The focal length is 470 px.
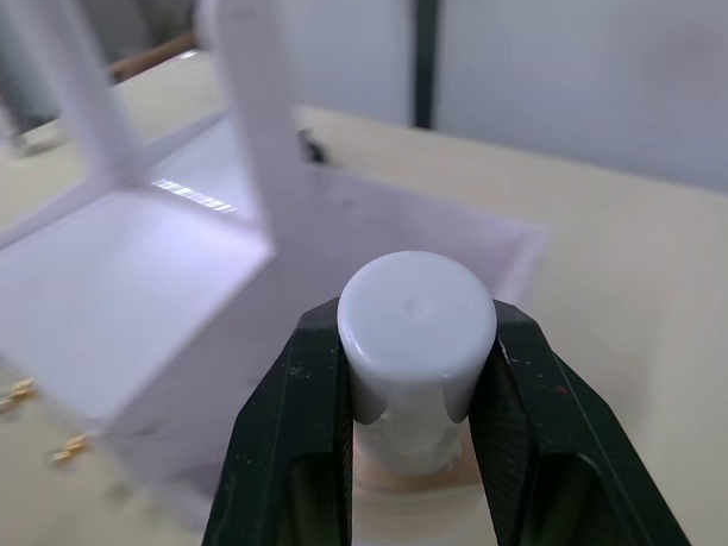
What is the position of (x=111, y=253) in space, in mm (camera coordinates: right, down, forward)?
(-142, -11, 262)

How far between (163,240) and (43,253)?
0.070 m

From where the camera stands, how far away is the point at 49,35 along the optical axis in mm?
241

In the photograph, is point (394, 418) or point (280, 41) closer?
point (394, 418)

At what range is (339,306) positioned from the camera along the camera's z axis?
7.8 cm

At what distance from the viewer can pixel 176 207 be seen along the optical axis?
0.290 metres

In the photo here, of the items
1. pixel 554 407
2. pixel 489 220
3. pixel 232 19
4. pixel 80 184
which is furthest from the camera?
pixel 80 184

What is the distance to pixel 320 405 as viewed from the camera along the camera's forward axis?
63 millimetres

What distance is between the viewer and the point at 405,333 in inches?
2.88

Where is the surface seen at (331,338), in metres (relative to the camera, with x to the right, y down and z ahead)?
(-0.005, 0.010, 0.075)

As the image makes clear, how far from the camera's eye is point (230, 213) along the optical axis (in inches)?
10.93

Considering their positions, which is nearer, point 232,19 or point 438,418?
point 438,418

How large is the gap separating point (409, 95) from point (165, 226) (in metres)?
0.634

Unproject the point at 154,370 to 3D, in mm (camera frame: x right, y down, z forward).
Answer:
(-89, 41, 197)

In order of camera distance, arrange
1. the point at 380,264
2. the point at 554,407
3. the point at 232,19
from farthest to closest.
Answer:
the point at 232,19, the point at 380,264, the point at 554,407

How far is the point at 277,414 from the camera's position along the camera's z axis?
62 mm

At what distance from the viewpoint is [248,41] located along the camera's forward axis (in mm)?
162

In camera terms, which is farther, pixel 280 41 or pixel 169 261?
pixel 169 261

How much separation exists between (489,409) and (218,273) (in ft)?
0.629

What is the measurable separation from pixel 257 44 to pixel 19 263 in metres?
0.198

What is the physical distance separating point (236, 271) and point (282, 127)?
0.082 meters

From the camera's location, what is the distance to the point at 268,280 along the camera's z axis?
22.9 cm
